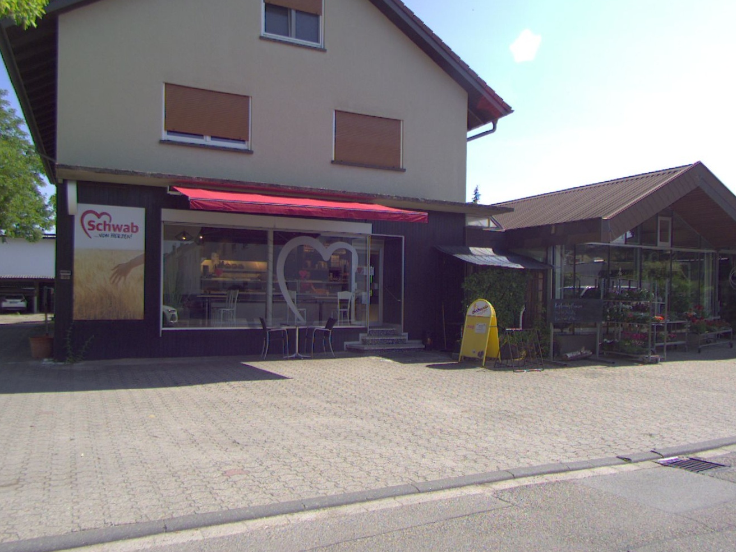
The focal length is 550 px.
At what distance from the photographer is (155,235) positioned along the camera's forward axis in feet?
37.5

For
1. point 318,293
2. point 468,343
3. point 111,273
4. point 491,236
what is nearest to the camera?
point 111,273

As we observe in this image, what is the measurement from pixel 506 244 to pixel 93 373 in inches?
430

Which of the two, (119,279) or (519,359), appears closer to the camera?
(119,279)

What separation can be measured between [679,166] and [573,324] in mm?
4453

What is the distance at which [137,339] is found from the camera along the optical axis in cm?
1126

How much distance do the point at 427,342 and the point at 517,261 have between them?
9.62 feet

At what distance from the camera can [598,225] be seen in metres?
13.0

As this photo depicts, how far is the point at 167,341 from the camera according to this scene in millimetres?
11583

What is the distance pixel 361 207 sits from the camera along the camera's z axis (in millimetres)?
10497

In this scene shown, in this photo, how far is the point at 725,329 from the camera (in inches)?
730

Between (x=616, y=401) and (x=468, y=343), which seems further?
(x=468, y=343)

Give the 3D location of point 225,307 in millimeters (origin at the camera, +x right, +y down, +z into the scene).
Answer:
(-3380, 701, 12819)

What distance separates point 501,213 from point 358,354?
26.2ft

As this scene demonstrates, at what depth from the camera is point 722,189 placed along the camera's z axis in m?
15.1

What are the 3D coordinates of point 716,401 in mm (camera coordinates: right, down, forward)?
(5258, 1842, 8752)

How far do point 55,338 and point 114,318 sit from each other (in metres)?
1.15

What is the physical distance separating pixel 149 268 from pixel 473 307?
701cm

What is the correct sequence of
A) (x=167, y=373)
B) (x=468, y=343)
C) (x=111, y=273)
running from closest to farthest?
(x=167, y=373)
(x=111, y=273)
(x=468, y=343)

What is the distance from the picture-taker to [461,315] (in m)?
12.4

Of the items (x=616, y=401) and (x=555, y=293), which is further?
(x=555, y=293)

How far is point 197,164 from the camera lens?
11.9 m

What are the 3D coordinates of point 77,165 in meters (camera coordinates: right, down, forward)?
(-5.47, -1.99, 10.06)
